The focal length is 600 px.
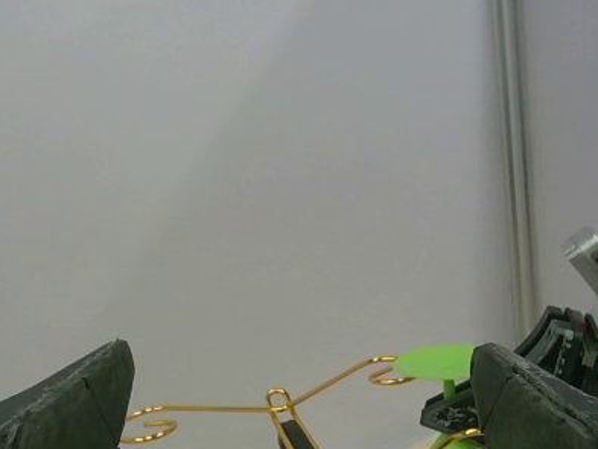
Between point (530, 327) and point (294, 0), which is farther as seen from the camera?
point (530, 327)

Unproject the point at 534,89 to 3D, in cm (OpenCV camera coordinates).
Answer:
(34.6, -19.7, 88.9)

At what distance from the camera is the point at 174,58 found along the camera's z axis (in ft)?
2.201

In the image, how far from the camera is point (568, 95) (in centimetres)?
84.5

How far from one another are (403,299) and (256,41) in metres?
0.406

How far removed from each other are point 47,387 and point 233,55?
25.09 inches

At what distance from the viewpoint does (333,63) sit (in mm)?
774

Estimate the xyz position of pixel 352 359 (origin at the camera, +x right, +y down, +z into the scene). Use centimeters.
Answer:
(7.5, 19.0, 82.3)

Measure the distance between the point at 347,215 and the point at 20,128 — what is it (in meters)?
0.407

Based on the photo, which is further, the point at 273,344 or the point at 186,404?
the point at 273,344

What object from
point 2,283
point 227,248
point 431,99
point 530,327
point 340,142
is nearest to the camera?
point 2,283

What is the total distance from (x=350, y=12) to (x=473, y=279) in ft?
1.434

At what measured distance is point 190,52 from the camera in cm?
67.9

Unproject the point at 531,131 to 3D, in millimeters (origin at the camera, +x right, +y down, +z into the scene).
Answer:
(350, -138, 908)

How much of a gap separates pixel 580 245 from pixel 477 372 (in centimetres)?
26.6

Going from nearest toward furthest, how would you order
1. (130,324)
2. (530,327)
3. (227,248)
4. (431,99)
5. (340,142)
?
(130,324) < (227,248) < (340,142) < (431,99) < (530,327)

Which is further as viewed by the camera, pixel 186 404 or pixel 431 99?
pixel 431 99

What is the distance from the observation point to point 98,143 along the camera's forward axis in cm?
63.6

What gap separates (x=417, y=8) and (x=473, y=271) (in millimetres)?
395

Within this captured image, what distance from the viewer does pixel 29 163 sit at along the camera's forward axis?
603mm

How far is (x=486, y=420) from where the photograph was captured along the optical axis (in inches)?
5.25

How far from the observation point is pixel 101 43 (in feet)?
2.067

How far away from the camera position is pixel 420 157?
85.8cm
